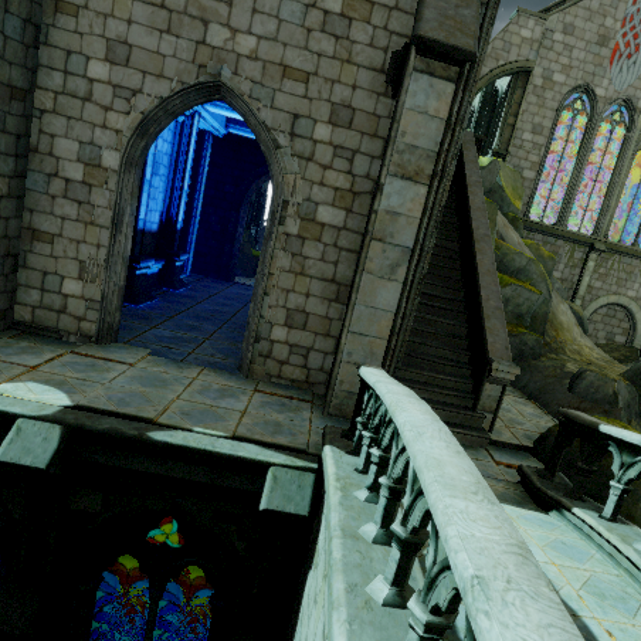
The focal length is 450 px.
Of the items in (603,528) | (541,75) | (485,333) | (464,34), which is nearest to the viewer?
(603,528)

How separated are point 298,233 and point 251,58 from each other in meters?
2.94

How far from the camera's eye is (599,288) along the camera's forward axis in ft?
76.8

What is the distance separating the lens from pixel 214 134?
17.9 m

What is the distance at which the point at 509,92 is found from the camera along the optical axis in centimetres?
2230

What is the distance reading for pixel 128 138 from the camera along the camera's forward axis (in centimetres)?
811

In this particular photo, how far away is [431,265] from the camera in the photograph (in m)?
11.0

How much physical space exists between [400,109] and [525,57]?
1958 cm

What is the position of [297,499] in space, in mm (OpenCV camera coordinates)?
(-280, 2326, 5863)

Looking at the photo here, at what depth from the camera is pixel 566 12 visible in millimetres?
21237

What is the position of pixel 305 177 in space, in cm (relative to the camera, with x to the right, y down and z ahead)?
(-23, -252, 817)

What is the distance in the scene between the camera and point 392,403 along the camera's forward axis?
11.9 ft

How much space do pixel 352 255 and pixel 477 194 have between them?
564 cm

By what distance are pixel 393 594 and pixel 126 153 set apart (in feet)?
26.2

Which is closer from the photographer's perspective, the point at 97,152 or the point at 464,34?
the point at 464,34

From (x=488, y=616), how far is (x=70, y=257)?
8.92m

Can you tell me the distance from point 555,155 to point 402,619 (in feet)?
169

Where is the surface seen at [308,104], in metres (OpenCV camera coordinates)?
(-0.17, -3.71, 7.94)

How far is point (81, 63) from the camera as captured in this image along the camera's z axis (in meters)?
7.94

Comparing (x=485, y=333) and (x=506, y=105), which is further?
(x=506, y=105)

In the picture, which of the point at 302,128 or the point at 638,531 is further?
the point at 302,128

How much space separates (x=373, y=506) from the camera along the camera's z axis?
4.27m

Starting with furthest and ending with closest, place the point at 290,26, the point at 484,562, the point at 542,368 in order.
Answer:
the point at 542,368, the point at 290,26, the point at 484,562
